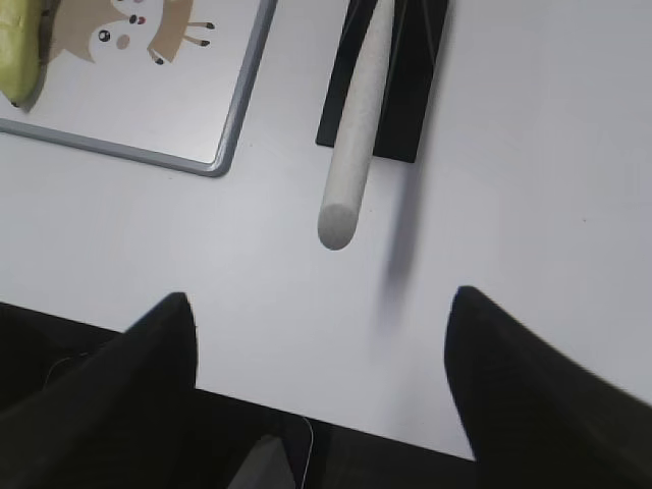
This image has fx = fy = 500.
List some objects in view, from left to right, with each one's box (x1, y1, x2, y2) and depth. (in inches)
1. yellow banana: [0, 0, 42, 105], 14.8 in
2. gray-rimmed white tray: [0, 0, 276, 176], 15.4 in
3. black rectangular stand: [316, 0, 448, 163], 13.4 in
4. white cylindrical rod: [318, 0, 394, 250], 9.0 in

